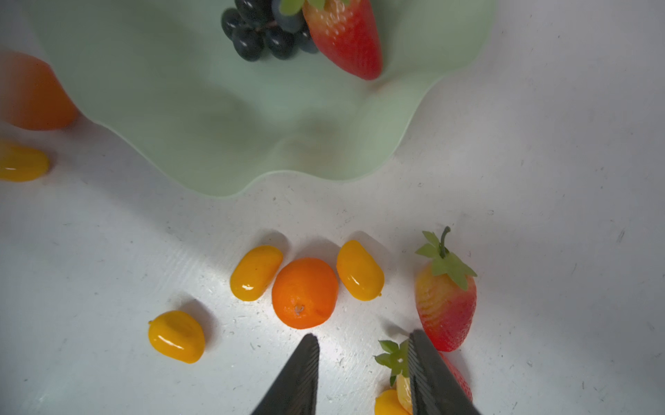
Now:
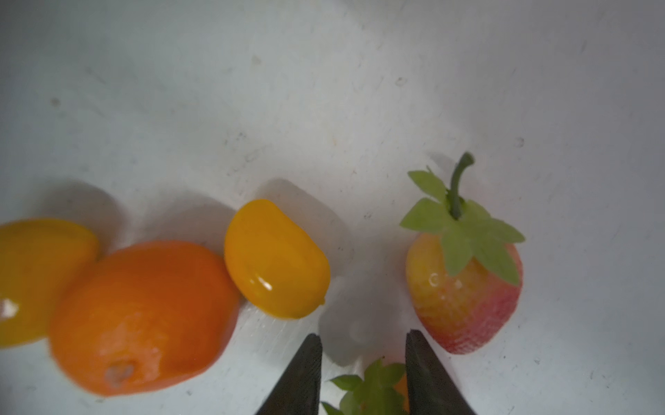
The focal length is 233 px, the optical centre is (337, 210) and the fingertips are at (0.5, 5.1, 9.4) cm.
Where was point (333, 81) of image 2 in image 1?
[387, 186]
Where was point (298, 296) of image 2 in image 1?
[368, 288]
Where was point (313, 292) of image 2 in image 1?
[375, 287]
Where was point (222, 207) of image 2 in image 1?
[332, 243]
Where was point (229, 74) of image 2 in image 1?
[342, 185]
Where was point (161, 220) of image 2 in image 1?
[305, 249]
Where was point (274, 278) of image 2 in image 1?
[358, 278]
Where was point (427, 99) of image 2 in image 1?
[434, 192]
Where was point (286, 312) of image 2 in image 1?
[362, 297]
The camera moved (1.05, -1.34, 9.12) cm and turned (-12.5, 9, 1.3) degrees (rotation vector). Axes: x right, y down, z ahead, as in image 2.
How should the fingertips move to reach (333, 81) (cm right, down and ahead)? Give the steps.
Match in image 1: (387, 186)
Lens distortion: small, but non-square pixels can throw off triangulation
Depth: about 8.6 cm
Right of the camera: about -0.1 cm
Down from the camera: about -4.5 cm
Offset = (right, down, depth) - fingertips = (-0.1, -4.5, 8.6) - (0.5, 5.1, 9.4) = (-0.6, -9.6, -0.8) cm
Between the fingers? no
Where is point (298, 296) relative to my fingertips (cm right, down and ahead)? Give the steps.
Match in image 1: (368, 288)
Lens distortion: small
Without the rotation = (368, 288) rotated by (12.5, -9, -1.3) degrees = (332, 234)
Disparity in y = 234 - 296 = -62 px
Pixels from centre = 234 - 210 = 24 px
Depth = (focal length * move down - pixels from centre * move ahead) / disparity = (233 * (-1.34) - 24 * 9.12) / (-62) = (-312.22 - 218.88) / (-62) = -531.1 / (-62) = 8.6 cm
Right of the camera: about -1.4 cm
Down from the camera: about 3.0 cm
Offset = (right, down, depth) - fingertips = (-1.4, 3.0, 8.6) - (0.5, 5.1, 9.4) = (-1.9, -2.1, -0.8) cm
Between the fingers? no
